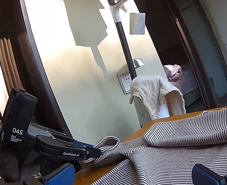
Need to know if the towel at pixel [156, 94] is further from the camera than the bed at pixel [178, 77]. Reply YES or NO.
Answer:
NO
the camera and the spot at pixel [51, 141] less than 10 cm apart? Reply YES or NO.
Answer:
NO
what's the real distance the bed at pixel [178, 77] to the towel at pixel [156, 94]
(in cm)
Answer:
178
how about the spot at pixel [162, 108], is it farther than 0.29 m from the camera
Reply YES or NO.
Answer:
YES
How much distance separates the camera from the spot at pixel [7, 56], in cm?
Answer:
89
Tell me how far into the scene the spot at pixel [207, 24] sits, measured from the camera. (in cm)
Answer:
227
